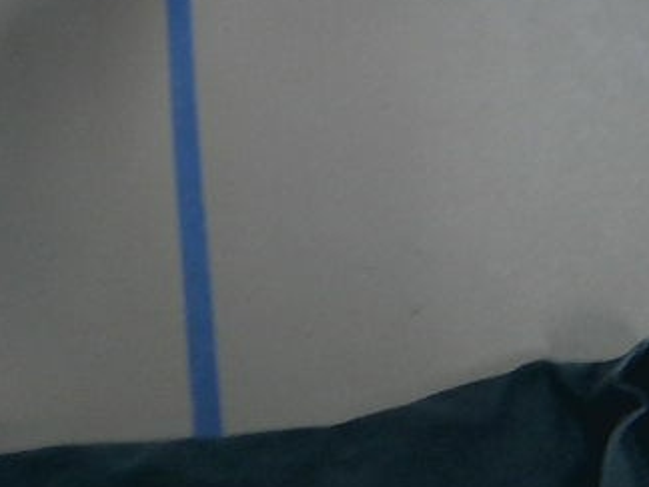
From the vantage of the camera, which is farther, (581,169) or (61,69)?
(61,69)

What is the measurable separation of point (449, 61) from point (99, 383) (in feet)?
0.560

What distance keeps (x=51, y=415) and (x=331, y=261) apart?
0.354 ft

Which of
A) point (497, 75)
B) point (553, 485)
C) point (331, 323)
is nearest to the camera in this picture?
point (553, 485)

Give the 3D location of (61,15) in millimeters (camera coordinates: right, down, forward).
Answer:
(-105, -91, 364)

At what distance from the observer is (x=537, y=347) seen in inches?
12.07

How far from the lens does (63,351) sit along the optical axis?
0.320m

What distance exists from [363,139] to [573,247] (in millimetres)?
83

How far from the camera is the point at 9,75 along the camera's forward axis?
1.173 ft

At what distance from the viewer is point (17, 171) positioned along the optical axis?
0.344 meters

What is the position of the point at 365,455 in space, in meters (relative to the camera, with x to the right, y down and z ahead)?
(0.013, 0.067, 0.296)

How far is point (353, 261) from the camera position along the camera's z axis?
32.1 centimetres

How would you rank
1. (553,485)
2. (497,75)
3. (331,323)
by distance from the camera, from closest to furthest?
1. (553,485)
2. (331,323)
3. (497,75)

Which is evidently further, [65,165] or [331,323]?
[65,165]

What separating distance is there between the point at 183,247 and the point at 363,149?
74 mm

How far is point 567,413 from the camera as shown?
0.293 metres

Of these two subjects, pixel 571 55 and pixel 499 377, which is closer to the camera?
pixel 499 377

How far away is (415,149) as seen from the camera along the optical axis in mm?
332

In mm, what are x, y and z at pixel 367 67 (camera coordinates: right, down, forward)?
(16, -66, 344)

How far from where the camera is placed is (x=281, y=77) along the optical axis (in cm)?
34.6

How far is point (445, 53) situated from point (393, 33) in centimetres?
2.1

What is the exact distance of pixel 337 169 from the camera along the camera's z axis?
333mm

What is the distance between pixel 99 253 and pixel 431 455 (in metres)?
0.135
